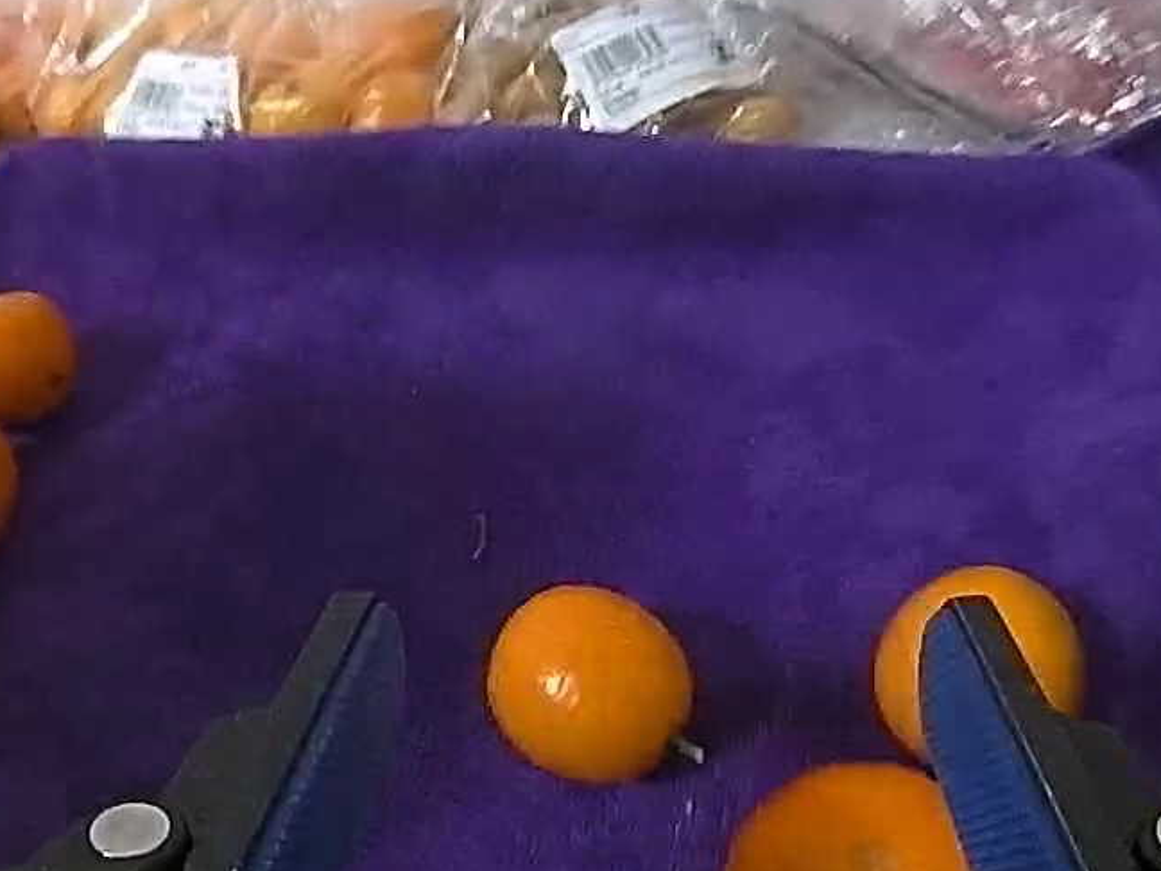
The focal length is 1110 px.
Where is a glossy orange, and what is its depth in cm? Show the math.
Location: (584, 680)
Opposite edges: (497, 639), (682, 731)
Apparent size = √((682 − 497)² + (731 − 639)²) = 207 px
Real size ≈ 3.3 cm
Depth = focal length × real size ÷ apparent size = 1110 × 3.3 ÷ 207 = 17.7 cm
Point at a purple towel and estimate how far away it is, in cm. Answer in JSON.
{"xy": [733, 388], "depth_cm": 24.7}
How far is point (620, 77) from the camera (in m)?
0.303
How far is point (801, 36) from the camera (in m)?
0.291
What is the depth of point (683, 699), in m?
0.171
